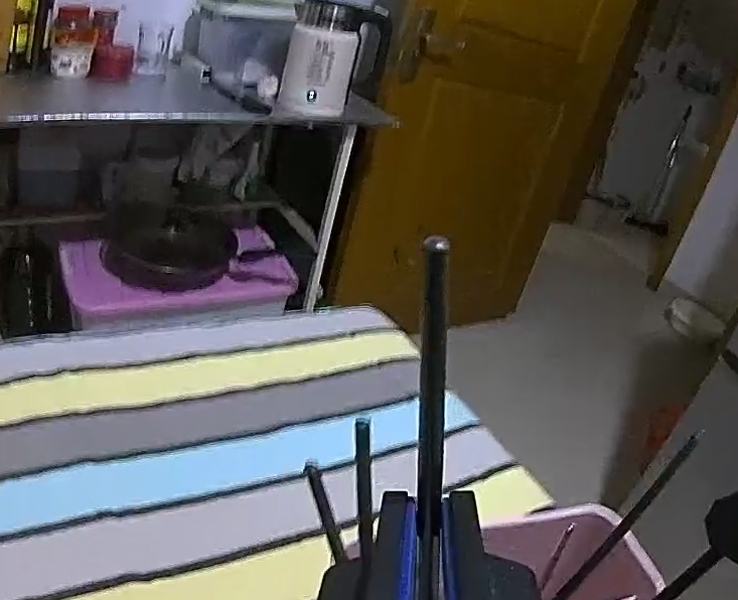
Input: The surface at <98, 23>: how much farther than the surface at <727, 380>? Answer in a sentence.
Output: The offset in depth of the surface at <98, 23> relative to the surface at <727, 380> is 0.26 meters.
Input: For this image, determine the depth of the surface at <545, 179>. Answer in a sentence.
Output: The scene depth at the surface at <545, 179> is 1.92 meters.
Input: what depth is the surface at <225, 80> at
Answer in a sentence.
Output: The scene depth at the surface at <225, 80> is 1.32 meters.
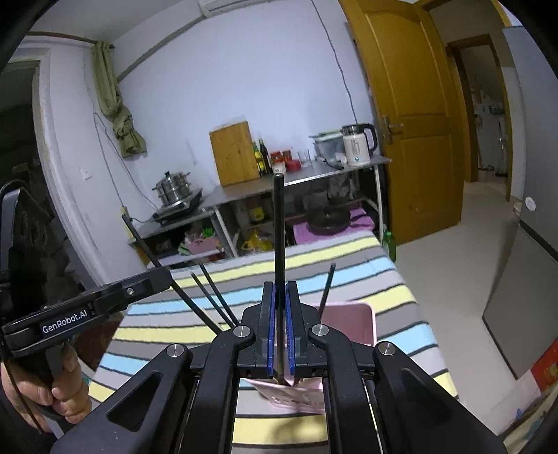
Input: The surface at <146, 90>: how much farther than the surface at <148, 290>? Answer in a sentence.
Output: The offset in depth of the surface at <146, 90> relative to the surface at <148, 290> is 1.10 meters.
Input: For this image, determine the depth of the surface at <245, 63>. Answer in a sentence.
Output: The scene depth at the surface at <245, 63> is 1.21 meters.
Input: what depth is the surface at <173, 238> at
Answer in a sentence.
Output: The scene depth at the surface at <173, 238> is 1.48 meters.
